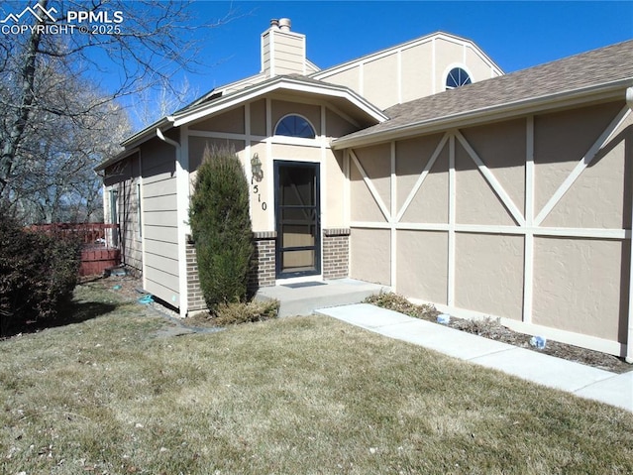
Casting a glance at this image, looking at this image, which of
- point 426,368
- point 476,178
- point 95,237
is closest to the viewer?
point 426,368

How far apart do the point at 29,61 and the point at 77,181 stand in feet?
16.7

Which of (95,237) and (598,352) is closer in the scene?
(598,352)

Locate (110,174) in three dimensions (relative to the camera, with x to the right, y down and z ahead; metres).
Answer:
(-6.02, -1.85, 13.24)

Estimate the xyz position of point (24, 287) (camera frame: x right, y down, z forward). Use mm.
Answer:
(-3966, 672, 6155)

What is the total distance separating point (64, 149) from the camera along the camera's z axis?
11.7 meters

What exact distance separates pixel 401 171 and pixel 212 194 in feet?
10.4

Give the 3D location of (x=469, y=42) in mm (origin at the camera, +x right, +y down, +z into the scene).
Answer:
(4362, -5581, 12990)

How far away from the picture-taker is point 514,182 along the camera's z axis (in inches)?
233

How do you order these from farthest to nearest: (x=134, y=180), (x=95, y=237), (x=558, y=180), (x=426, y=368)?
(x=95, y=237) > (x=134, y=180) > (x=558, y=180) > (x=426, y=368)

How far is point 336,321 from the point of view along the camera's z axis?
645 centimetres

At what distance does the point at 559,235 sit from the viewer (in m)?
5.45

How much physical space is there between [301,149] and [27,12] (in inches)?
234

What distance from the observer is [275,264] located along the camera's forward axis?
8077 mm

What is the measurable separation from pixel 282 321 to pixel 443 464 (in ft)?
12.7

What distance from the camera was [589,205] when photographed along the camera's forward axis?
5.14m

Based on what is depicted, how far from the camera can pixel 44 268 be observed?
634cm

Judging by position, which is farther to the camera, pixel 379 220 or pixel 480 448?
pixel 379 220

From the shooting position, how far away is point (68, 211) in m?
17.6

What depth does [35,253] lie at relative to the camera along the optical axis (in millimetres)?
6269

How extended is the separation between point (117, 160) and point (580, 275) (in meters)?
10.7

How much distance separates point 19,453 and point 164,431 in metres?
0.90

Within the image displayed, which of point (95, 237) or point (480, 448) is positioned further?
point (95, 237)
